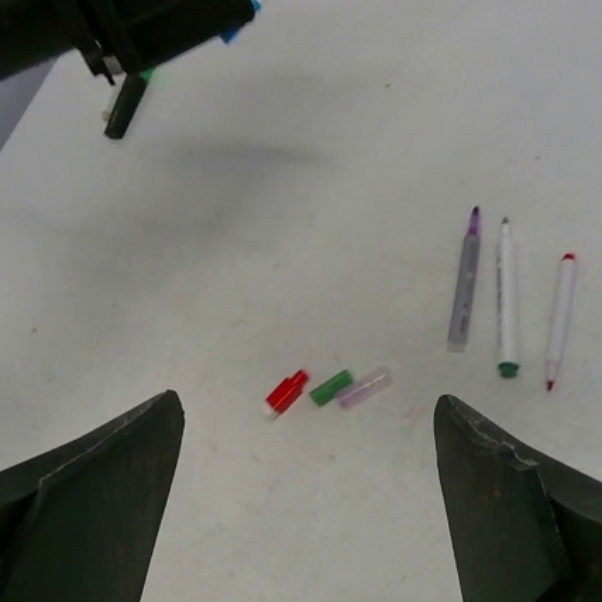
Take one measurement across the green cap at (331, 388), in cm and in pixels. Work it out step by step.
Actual size: about 3.1 cm
Endpoints: (313, 400), (351, 375)
Size in the image = sqrt((351 - 313)^2 + (400 - 375)^2) = 45 px
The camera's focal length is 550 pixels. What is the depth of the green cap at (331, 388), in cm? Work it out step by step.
Depth = focal length * actual size / size in the image = 550 * 3.1 / 45 = 37.9 cm
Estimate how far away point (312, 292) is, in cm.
42.6
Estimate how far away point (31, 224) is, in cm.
61.7
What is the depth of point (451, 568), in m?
0.319
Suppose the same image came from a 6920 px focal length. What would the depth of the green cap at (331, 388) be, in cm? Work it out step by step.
Depth = focal length * actual size / size in the image = 6920 * 3.1 / 45 = 476.7 cm
